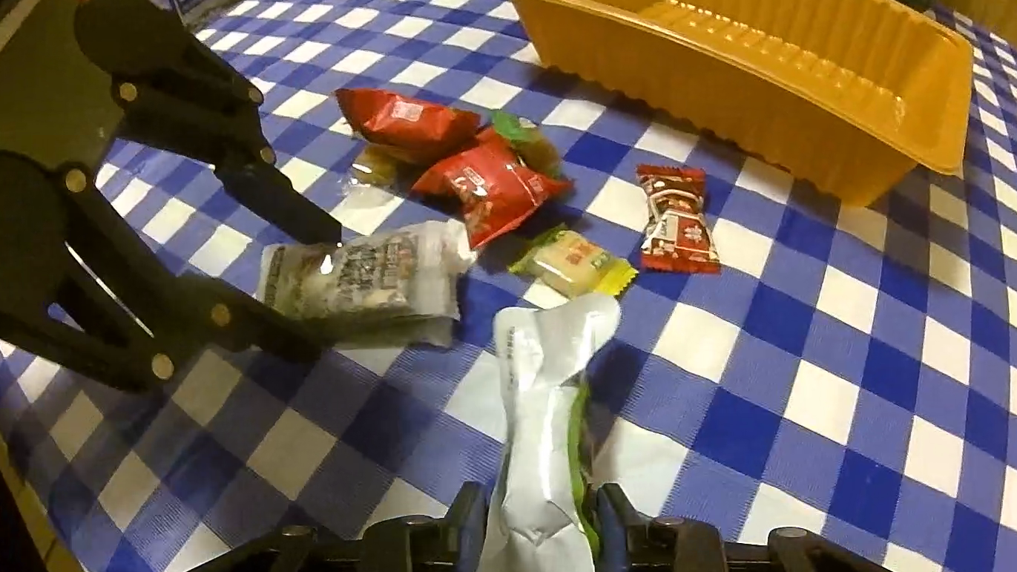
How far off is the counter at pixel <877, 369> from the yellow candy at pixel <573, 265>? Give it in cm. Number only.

13.0

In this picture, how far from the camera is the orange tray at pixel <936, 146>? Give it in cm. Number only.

17.6

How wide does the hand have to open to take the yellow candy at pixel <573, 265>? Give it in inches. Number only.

1.0

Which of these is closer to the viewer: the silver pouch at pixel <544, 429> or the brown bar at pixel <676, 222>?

silver pouch

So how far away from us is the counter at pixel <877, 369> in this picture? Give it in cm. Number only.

19.5

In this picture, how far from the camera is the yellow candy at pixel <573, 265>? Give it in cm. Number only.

20.9

